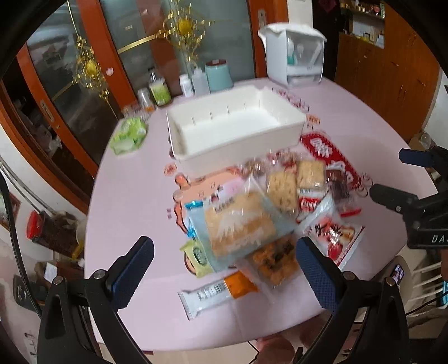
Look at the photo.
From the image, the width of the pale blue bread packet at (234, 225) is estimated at 5.3 inches.
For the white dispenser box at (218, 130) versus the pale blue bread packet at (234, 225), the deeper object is the white dispenser box.
